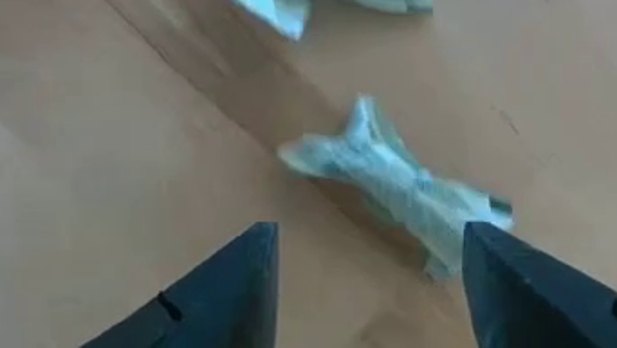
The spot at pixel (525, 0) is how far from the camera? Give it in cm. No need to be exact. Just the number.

14

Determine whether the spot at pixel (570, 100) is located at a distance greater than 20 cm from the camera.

nope

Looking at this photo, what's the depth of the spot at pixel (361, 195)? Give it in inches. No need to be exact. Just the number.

5

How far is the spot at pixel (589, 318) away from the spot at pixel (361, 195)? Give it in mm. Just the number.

73

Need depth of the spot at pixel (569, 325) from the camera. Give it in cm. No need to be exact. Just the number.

7

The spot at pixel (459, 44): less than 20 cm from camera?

yep

